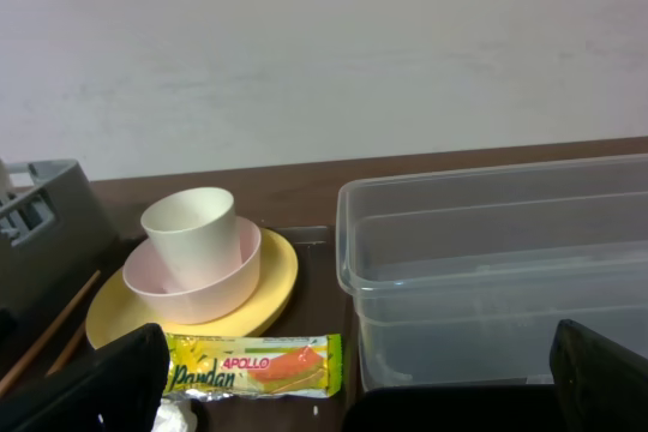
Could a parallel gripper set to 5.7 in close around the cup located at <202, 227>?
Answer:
yes
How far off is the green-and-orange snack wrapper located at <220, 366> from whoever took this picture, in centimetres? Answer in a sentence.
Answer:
The depth of the green-and-orange snack wrapper located at <220, 366> is 27 cm.
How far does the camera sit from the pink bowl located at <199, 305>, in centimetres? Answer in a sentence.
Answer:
The distance from the camera to the pink bowl located at <199, 305> is 31 cm.
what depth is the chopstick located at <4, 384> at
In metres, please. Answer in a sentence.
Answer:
The chopstick located at <4, 384> has a depth from the camera of 0.30 m.
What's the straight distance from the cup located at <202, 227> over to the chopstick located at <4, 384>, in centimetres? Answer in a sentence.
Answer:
The direct distance between the cup located at <202, 227> and the chopstick located at <4, 384> works out to 19 cm.
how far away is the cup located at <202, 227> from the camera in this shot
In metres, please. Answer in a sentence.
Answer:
The cup located at <202, 227> appears at a camera distance of 0.30 m.
